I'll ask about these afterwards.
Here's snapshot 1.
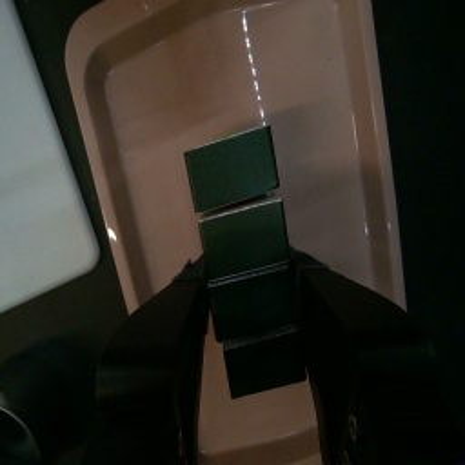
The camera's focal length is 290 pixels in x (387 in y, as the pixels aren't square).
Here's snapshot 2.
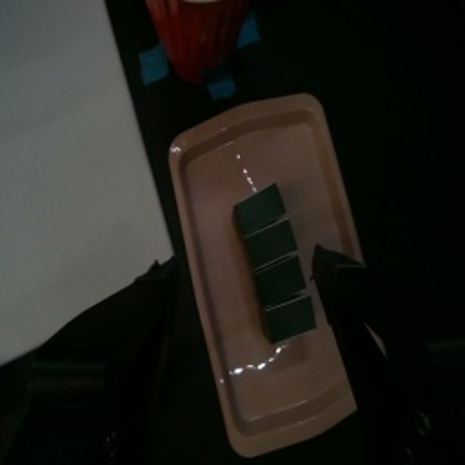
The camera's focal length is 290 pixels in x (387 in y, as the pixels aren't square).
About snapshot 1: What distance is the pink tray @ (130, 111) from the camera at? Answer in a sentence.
The distance between the lens and the pink tray @ (130, 111) is 149 millimetres.
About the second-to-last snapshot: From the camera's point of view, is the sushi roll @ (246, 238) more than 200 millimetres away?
no
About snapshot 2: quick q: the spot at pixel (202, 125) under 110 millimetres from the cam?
no
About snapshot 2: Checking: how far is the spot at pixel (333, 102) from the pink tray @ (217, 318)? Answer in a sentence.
From the spot at pixel (333, 102) to the pink tray @ (217, 318) it is 196 millimetres.
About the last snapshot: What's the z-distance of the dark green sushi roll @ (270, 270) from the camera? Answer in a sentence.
The camera depth at the dark green sushi roll @ (270, 270) is 236 millimetres.
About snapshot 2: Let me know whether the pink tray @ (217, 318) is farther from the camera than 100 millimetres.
yes
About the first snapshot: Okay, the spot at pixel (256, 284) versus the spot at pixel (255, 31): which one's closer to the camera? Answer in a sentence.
Weighing the spot at pixel (256, 284) against the spot at pixel (255, 31) for camera distance, the nearer is the spot at pixel (256, 284).
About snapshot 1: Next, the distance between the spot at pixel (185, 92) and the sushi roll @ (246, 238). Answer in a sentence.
Taking depth into account, the spot at pixel (185, 92) and the sushi roll @ (246, 238) are 73 millimetres apart.
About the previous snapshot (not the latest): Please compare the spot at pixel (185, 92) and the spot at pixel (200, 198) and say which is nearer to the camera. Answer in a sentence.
The nearer to the camera, of the spot at pixel (185, 92) and the spot at pixel (200, 198), is the spot at pixel (200, 198).
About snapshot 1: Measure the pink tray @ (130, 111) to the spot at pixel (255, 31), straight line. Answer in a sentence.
The Euclidean distance from the pink tray @ (130, 111) to the spot at pixel (255, 31) measures 73 millimetres.
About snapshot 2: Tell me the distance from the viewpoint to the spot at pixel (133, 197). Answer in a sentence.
The spot at pixel (133, 197) has a depth from the camera of 252 millimetres.
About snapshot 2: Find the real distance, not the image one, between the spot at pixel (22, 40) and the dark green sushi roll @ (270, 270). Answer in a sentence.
The vector from the spot at pixel (22, 40) to the dark green sushi roll @ (270, 270) has a length of 269 millimetres.
